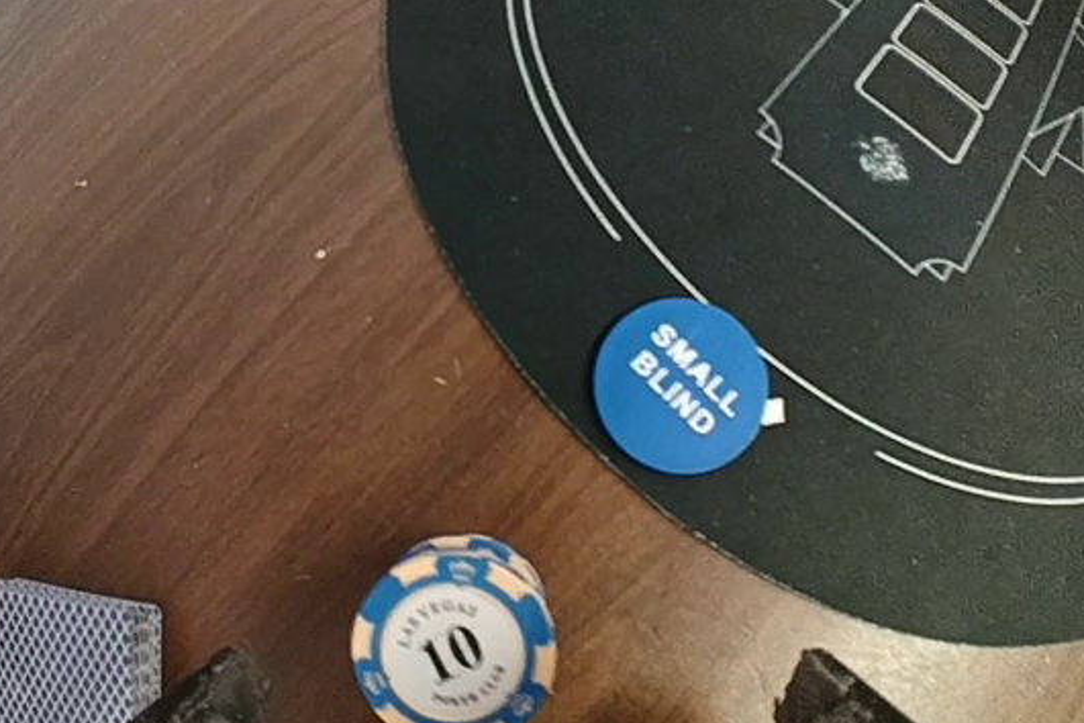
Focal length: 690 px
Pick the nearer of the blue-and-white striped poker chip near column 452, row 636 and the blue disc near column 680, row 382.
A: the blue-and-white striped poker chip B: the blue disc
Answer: A
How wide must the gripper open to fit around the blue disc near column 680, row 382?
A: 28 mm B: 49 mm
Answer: B
